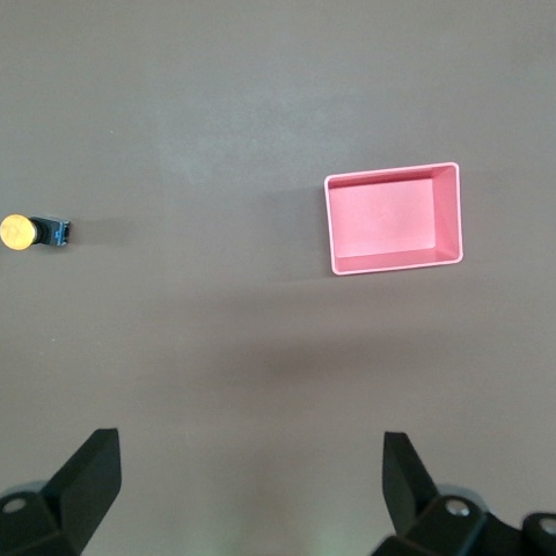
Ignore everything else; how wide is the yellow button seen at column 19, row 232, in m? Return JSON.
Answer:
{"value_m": 0.041}
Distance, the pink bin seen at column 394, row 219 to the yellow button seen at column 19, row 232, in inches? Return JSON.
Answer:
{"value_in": 17.1}
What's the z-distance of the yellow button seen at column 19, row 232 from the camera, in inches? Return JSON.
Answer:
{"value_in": 19.3}
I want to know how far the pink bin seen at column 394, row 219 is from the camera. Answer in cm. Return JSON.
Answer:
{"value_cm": 55.3}
